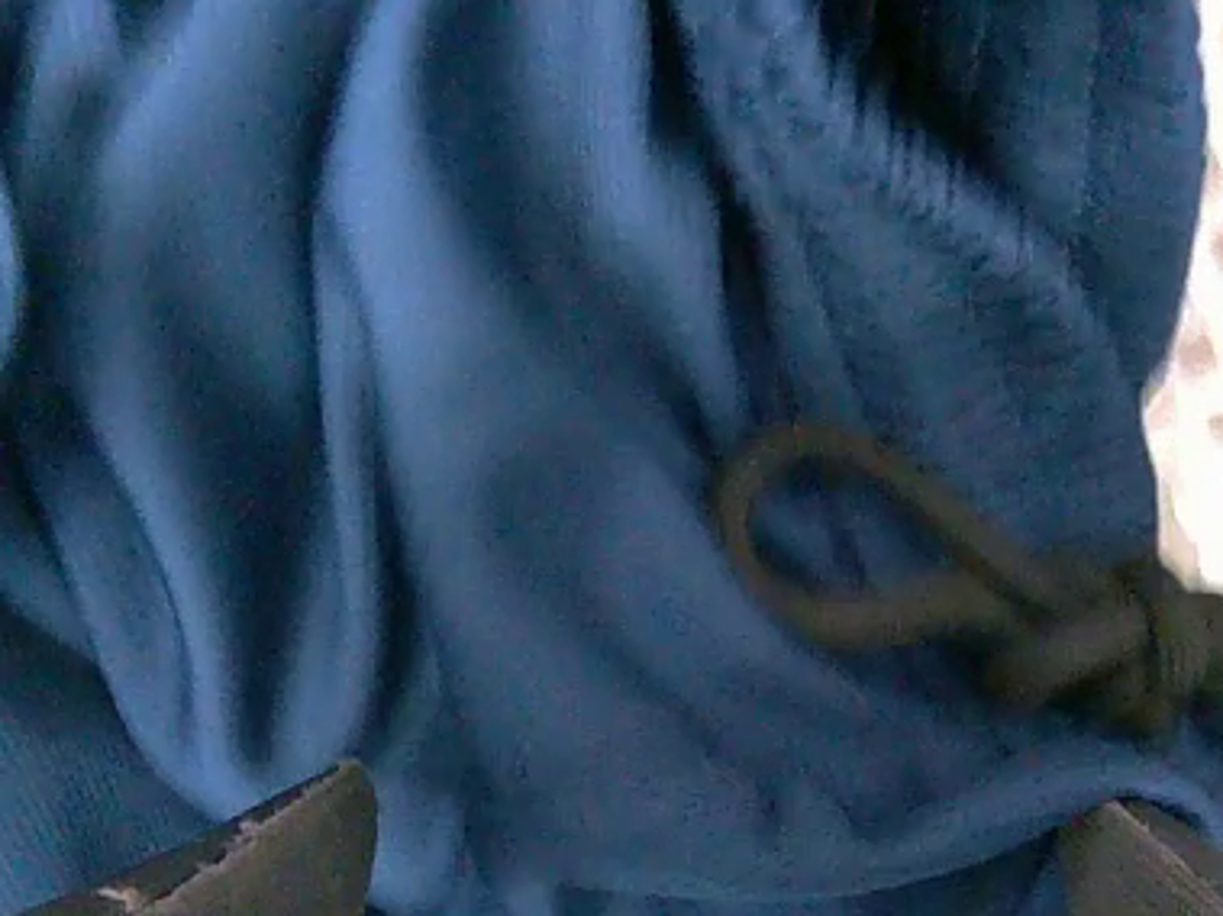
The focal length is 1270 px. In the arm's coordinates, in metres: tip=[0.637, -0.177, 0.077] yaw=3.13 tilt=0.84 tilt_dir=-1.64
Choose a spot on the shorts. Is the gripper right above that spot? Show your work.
Shorts: pixel (511, 517)
Spot straight below the gripper: (714, 798)
Error right in the picture ~ -0.022 m
Error up in the picture ~ 0.033 m
Picture right, in the arm's axes = (cos(yaw), sin(yaw)) = (cos(3.13), sin(3.13)) = (-1.000, 0.012)
Picture up, in the arm's axes = (-sin(yaw), cos(yaw)) = (-0.012, -1.000)
Move = error right * picture right + error up * picture up = -0.022 * (-1.000, 0.012) + 0.033 * (-0.012, -1.000) = (0.022, -0.033) m
Target = tip + move = (0.637, -0.177) + (0.022, -0.033) = (0.659, -0.210) m
Distance to move = sqrt(0.022**2 + (-0.033)**2) = 0.040 m
Lined up (within 0.02 m)? 0.040 >= 0.02, so no
